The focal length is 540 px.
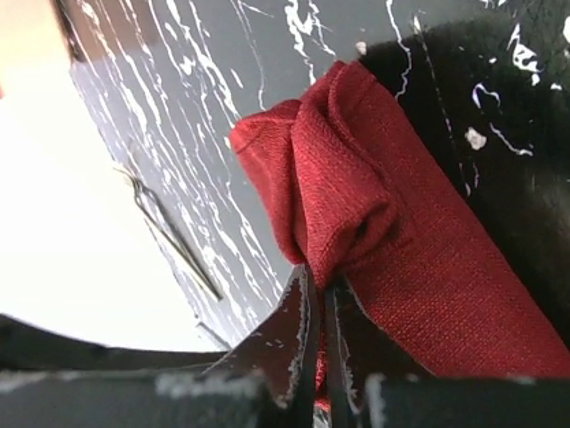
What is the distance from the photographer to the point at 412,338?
13.5 centimetres

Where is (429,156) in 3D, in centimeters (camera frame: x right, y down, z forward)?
(4.3, -1.7, 15.5)

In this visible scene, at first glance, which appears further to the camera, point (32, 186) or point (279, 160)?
point (32, 186)

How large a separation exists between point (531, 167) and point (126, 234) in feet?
2.220

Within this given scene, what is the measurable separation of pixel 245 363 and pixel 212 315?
56.6 centimetres

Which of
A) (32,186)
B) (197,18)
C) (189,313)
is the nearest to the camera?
(197,18)

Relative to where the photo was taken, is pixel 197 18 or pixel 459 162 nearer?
pixel 459 162

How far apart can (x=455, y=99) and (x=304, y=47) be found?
72mm

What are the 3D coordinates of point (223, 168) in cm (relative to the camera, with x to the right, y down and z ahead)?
(-3.8, -2.9, 34.4)

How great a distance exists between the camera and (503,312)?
0.458 ft

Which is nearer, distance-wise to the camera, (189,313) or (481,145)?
(481,145)

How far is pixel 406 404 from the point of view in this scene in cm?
3.2

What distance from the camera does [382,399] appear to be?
0.034 metres

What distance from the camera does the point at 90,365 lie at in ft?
0.624

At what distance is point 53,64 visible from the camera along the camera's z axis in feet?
1.809

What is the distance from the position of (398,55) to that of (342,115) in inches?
1.01

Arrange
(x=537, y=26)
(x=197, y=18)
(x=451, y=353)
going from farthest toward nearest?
(x=197, y=18)
(x=451, y=353)
(x=537, y=26)

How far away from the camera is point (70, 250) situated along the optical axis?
28.35 inches

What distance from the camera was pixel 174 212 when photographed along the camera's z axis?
53.5 cm

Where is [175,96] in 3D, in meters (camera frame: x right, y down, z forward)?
(-0.070, -0.076, 0.352)

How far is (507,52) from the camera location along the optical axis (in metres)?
0.124

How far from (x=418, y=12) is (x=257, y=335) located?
0.097 m

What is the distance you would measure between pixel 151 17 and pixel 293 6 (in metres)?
0.158
